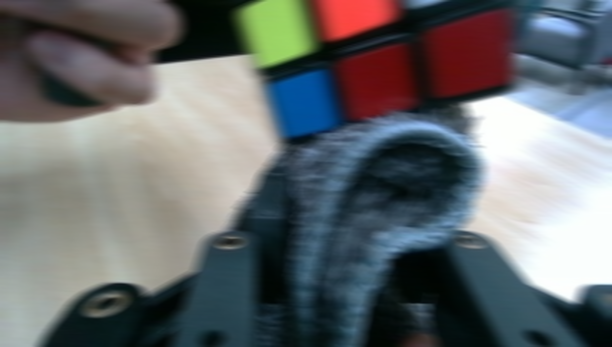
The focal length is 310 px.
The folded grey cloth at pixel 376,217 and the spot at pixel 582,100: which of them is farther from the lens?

The spot at pixel 582,100.

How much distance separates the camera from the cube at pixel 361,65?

Around 72 mm.

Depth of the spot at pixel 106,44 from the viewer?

Around 123 mm.

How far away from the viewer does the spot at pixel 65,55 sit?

Around 115 mm.

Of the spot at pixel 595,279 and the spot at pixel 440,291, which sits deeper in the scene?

The spot at pixel 595,279.

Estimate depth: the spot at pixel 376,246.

Around 69 mm.

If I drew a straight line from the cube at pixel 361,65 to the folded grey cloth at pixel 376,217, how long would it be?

Around 35 mm.

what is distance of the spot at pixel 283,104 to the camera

Around 78 mm.

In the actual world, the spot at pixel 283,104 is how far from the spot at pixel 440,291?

Around 57 mm.

